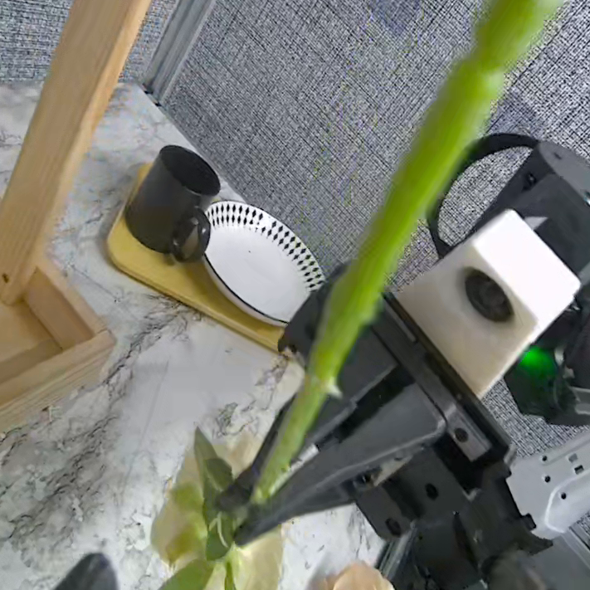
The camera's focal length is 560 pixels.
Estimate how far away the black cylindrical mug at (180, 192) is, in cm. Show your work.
True span ≈ 11.8 cm
Endpoints: (156, 251), (196, 154)
Apparent span = √((196 − 156)² + (251 − 154)²) = 105 px
Depth = focal length × true span / apparent span = 560 × 11.8 / 105 = 62.9 cm
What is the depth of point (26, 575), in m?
0.381
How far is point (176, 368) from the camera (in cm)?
57.8
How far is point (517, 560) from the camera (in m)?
0.511
